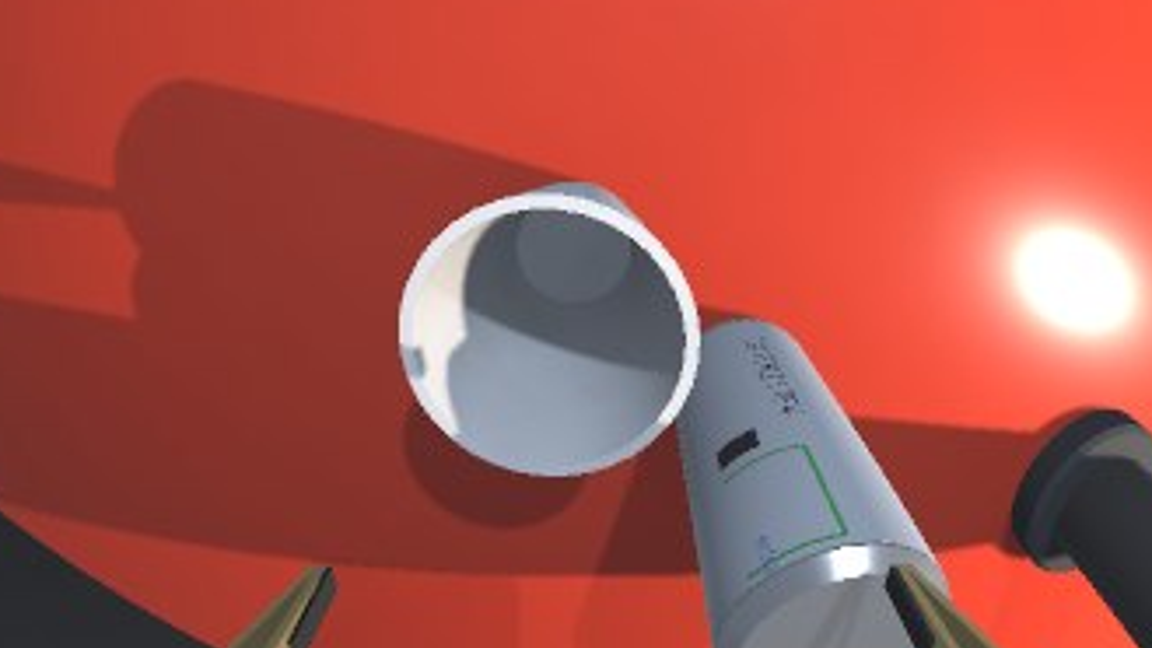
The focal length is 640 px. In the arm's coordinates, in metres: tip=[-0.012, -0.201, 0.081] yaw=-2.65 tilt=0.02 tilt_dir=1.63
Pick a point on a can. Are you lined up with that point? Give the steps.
Can: pixel (793, 530)
Spot straight below the gripper: (613, 380)
Gap right in the image: about 0.035 m
Gap up in the image: about -0.006 m
Image right, in the arm's axes = (cos(yaw), sin(yaw)) = (cos(-2.65), sin(-2.65)) = (-0.882, -0.472)
Image up, in the arm's axes = (-sin(yaw), cos(yaw)) = (0.472, -0.882)
Move = gap right * image right + gap up * image up = 0.035 * (-0.882, -0.472) + (-0.006) * (0.472, -0.882) = (-0.034, -0.011) m
New position = tip + move = (-0.012, -0.201) + (-0.034, -0.011) = (-0.046, -0.212) m
Distance to move = sqrt((-0.034)^2 + (-0.011)^2) = 0.036 m
Lined up (within 0.02 m)? 0.036 >= 0.02, so no
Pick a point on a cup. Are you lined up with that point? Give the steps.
Cup: pixel (551, 331)
Spot straight below the gripper: (613, 380)
Gap right in the image: about -0.020 m
Gap up in the image: about 0.001 m
Image right, in the arm's axes = (cos(yaw), sin(yaw)) = (cos(-2.65), sin(-2.65)) = (-0.882, -0.472)
Image up, in the arm's axes = (-sin(yaw), cos(yaw)) = (0.472, -0.882)
Move = gap right * image right + gap up * image up = -0.020 * (-0.882, -0.472) + 0.001 * (0.472, -0.882) = (0.018, 0.009) m
New position = tip + move = (-0.012, -0.201) + (0.018, 0.009) = (0.006, -0.192) m
Distance to move = sqrt(0.018^2 + 0.009^2) = 0.02012 m
Lined up (within 0.02 m)? 0.02012 >= 0.02, so no
